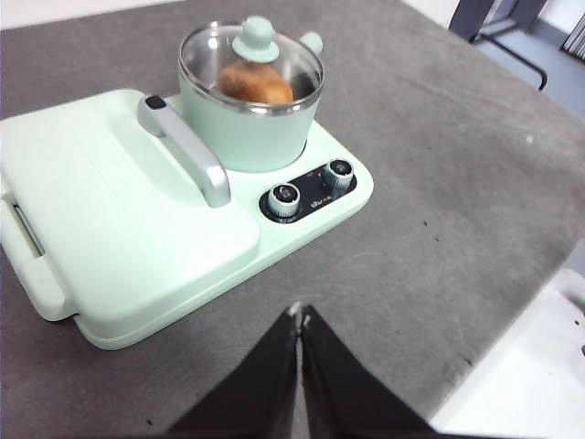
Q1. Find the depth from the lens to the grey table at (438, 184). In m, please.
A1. approximately 0.614 m

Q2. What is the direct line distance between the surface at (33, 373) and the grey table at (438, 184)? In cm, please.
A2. approximately 53.5 cm

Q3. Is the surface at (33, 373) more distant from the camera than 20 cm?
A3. yes

